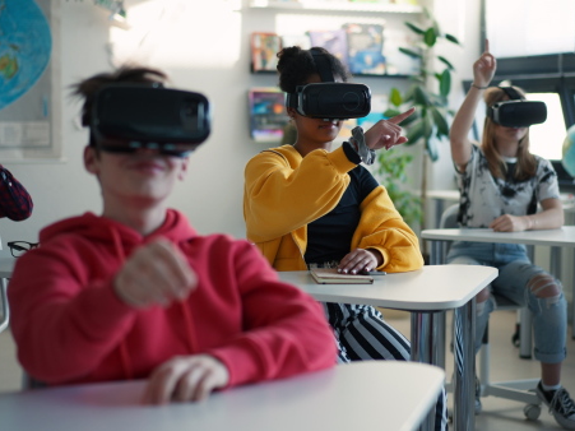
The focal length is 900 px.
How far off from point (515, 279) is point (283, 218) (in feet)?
4.43

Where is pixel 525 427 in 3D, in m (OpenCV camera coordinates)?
(0.87, 0.78, 3.26)

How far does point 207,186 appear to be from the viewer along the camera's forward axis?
5565 millimetres

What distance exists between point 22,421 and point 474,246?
2587 mm

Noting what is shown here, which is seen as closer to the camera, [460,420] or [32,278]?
[32,278]

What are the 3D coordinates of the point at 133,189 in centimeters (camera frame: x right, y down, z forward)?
(-20, -3, 119)

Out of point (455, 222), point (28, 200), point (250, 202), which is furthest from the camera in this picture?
point (455, 222)

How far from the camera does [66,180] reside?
532cm

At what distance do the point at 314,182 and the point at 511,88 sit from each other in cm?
174

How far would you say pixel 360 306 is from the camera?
91.5 inches

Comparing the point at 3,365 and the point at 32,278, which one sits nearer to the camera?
the point at 32,278

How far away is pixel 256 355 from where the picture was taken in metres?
1.18

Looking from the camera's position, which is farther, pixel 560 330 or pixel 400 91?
pixel 400 91

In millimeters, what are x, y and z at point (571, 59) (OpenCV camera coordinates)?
(1661, -913, 5193)

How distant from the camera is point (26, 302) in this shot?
1.16 metres

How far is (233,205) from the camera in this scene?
18.5 ft

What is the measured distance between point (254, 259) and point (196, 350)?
167 millimetres

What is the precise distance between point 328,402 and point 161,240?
349 millimetres

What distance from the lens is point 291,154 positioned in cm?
244

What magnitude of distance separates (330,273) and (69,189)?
11.2ft

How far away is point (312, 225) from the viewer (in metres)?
2.42

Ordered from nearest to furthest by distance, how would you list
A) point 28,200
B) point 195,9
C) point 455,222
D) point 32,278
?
1. point 32,278
2. point 28,200
3. point 455,222
4. point 195,9

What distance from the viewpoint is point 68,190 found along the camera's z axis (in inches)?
210
